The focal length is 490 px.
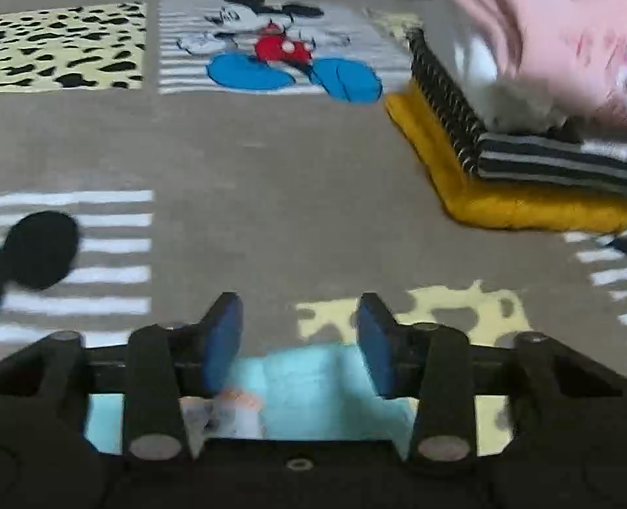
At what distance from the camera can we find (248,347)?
244mm

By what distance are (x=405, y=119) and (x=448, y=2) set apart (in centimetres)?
12.4

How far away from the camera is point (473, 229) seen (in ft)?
1.101

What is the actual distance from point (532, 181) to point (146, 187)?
26.0cm

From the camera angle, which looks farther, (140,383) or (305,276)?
(305,276)

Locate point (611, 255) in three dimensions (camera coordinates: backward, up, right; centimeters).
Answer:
(-33.7, -0.8, 23.7)

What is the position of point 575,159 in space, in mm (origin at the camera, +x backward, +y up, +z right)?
(-290, 59, 177)

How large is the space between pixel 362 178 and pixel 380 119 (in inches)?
3.96

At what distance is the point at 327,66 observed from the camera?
50.4cm

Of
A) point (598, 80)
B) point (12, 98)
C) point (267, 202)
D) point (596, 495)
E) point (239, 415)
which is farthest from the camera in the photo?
point (12, 98)

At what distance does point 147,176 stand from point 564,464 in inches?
12.65

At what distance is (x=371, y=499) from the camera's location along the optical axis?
5.7 centimetres

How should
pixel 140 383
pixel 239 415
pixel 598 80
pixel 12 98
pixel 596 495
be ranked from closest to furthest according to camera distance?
pixel 596 495 → pixel 140 383 → pixel 239 415 → pixel 598 80 → pixel 12 98

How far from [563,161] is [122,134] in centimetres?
32.9

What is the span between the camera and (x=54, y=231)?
0.896ft

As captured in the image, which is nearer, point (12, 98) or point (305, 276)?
point (305, 276)

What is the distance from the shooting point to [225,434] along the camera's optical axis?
0.200 m

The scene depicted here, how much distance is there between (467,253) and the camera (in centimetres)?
31.8

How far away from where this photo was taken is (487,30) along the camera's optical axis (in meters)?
0.256

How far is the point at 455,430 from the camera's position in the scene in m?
0.067

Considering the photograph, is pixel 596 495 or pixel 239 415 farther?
pixel 239 415

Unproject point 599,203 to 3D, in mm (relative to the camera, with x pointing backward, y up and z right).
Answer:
(-333, 33, 224)

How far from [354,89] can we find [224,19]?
24.8 cm
